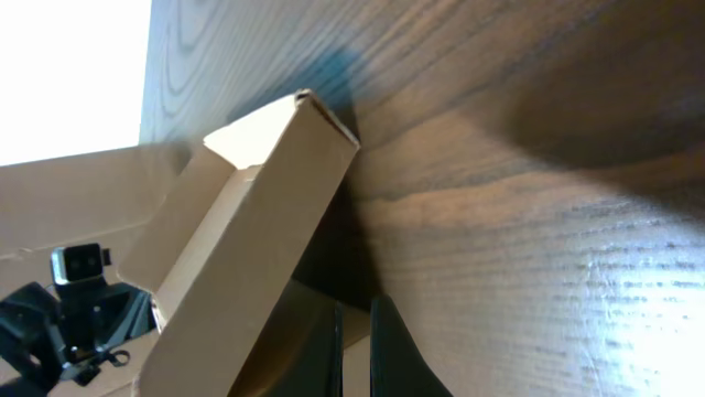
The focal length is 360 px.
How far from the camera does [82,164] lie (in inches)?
36.51

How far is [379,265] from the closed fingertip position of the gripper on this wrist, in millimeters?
101

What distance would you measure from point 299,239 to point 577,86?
118 mm

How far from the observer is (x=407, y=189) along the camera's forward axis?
6.34 inches

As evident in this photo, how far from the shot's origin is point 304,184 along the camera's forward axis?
16.1cm

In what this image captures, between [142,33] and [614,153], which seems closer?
[614,153]

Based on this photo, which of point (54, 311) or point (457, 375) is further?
point (54, 311)

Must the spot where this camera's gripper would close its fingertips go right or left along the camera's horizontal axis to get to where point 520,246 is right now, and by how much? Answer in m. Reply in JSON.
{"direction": "right", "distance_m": 0.059}

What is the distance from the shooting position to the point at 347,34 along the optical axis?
0.549 feet

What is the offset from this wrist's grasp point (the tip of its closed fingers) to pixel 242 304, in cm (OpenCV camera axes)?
(-4.3, 0.9, 5.1)

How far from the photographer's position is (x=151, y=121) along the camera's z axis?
684 mm

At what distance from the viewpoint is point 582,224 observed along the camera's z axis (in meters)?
0.105

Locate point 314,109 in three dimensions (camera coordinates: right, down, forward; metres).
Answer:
(-0.016, -0.039, 0.161)

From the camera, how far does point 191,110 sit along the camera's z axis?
0.429 metres

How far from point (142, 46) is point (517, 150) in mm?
614

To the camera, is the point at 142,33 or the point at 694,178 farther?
the point at 142,33

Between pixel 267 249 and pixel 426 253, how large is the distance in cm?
7.1

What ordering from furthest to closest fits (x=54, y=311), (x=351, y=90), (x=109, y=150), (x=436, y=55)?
(x=109, y=150) → (x=54, y=311) → (x=351, y=90) → (x=436, y=55)

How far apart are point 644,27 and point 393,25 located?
3.34 inches

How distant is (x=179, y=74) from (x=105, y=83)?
31.6cm

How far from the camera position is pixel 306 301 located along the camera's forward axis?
0.251m

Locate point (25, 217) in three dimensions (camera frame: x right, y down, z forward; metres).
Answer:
(-0.770, 0.050, 0.842)

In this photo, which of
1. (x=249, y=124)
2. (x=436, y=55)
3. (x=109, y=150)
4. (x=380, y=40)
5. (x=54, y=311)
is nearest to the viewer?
(x=436, y=55)

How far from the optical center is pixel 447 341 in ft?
0.542

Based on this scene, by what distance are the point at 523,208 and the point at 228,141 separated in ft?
0.742

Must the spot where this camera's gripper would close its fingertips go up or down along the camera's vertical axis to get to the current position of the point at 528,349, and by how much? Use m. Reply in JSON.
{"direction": "down", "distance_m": 0.021}

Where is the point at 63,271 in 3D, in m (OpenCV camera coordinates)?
(-0.325, 0.085, 0.402)
